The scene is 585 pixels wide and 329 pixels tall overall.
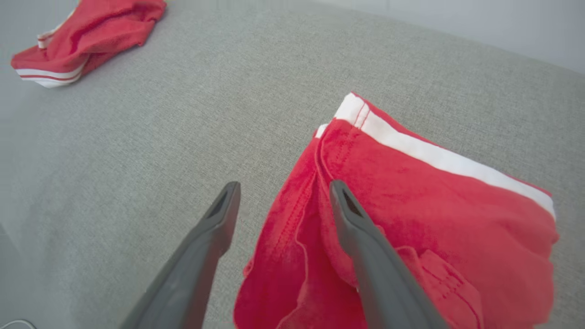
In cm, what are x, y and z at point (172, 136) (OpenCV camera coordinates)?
(-12.1, -4.6, 22.6)

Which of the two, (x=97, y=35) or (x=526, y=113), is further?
(x=97, y=35)

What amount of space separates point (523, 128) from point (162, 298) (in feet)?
0.873

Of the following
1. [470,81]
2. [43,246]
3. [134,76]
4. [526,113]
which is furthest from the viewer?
[134,76]

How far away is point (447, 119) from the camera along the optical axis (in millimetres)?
188

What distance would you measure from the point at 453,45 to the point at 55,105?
50.5 centimetres

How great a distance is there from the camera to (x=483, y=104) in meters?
0.192

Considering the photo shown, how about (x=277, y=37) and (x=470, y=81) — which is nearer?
(x=470, y=81)

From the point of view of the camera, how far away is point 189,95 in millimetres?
243

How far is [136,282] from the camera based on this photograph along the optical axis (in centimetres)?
18.7

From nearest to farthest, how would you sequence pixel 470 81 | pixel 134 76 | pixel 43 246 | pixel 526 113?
pixel 526 113 < pixel 470 81 < pixel 43 246 < pixel 134 76

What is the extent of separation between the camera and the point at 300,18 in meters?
0.277

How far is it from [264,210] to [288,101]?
109mm

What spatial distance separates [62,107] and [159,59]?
15.4cm

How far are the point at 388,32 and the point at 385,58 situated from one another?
4.8cm

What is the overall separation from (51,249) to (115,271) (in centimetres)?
10.1

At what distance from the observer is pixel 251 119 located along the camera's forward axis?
21.6cm

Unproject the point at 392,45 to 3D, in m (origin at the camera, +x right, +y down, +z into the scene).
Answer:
(0.107, -0.146, 0.236)

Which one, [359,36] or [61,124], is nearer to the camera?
[359,36]

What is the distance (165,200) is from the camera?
20.3cm

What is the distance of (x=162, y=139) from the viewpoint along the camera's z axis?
22.7 cm

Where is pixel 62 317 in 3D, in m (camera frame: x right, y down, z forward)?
(-0.218, 0.129, 0.198)

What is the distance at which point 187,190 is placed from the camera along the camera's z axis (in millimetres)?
201
